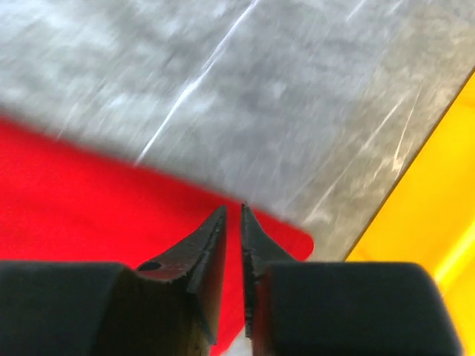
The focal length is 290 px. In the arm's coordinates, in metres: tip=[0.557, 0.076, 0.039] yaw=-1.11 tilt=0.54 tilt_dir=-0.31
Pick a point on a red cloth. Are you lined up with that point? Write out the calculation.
Red cloth: pixel (75, 204)
Spot straight below the gripper: (222, 196)
Gap right in the image: about -0.071 m
Gap up in the image: about 0.013 m (as if seen from straight overhead; perspective puts the point's pixel below the landing spot)
Image right, in the arm's axes = (cos(yaw), sin(yaw)) = (cos(-1.11), sin(-1.11)) = (0.445, -0.896)
Image up, in the arm's axes = (-sin(yaw), cos(yaw)) = (0.896, 0.445)
Move = gap right * image right + gap up * image up = -0.071 * (0.445, -0.896) + 0.013 * (0.896, 0.445) = (-0.020, 0.069) m
Goal = tip + move = (0.557, 0.076) + (-0.020, 0.069) = (0.537, 0.145) m
Distance to move = sqrt((-0.020)^2 + 0.069^2) = 0.072 m
Lined up (within 0.02 m)? 0.072 >= 0.02, so no
